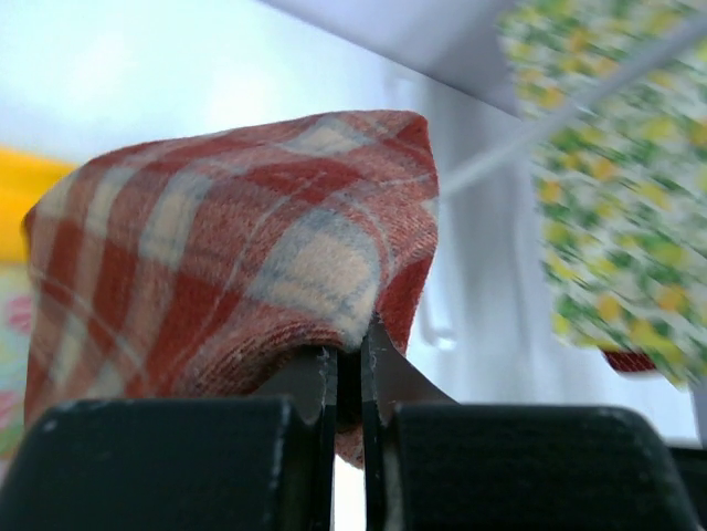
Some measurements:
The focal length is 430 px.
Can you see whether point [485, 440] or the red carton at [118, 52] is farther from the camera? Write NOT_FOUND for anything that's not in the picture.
NOT_FOUND
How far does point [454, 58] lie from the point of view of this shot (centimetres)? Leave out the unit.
61.9
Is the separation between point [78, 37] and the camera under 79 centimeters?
yep
